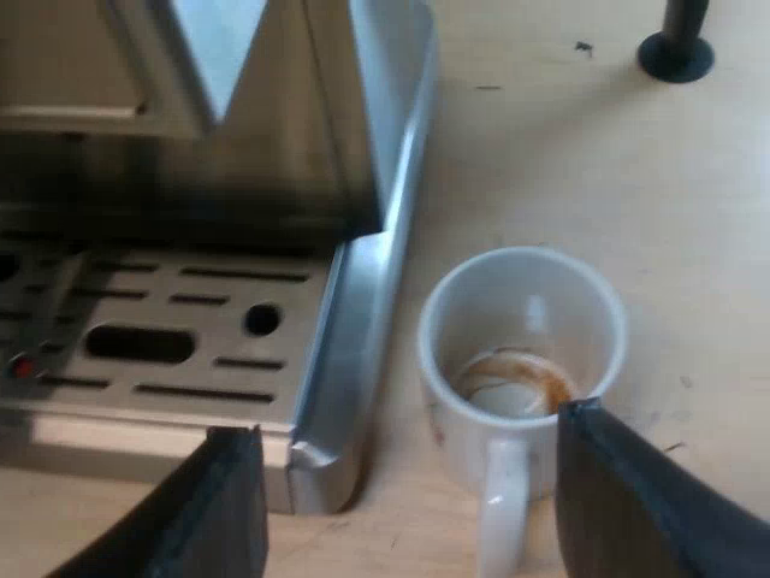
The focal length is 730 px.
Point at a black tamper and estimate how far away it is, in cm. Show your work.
Pixel: (676, 48)
Edge pixels: (643, 42), (706, 42)
Apparent size = 706 - 643 = 63 px
Actual size ≈ 4.2 cm
Distance = focal length · actual size / apparent size = 730 · 4.2 / 63 = 48.7 cm
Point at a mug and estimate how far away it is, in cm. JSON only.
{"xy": [523, 325], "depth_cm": 35.5}
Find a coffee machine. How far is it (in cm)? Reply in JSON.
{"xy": [181, 337], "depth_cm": 36.2}
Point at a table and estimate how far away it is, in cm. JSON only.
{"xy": [602, 157], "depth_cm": 46.4}
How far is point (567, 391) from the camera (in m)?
0.367
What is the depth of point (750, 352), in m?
0.385
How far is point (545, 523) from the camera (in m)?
0.348
